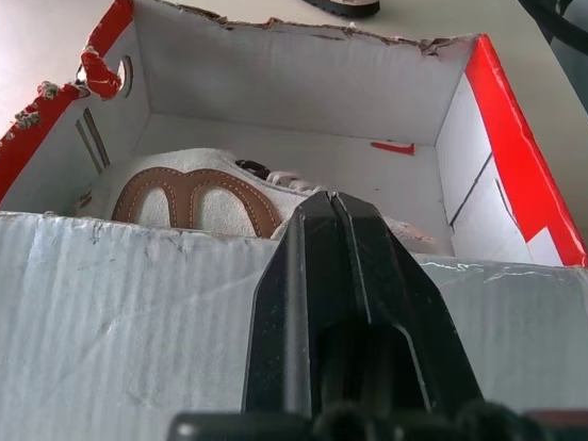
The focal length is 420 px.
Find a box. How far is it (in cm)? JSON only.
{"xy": [413, 127], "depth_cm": 24.0}
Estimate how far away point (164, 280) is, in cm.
9.8
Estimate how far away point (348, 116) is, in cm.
23.9
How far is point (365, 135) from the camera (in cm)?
24.6
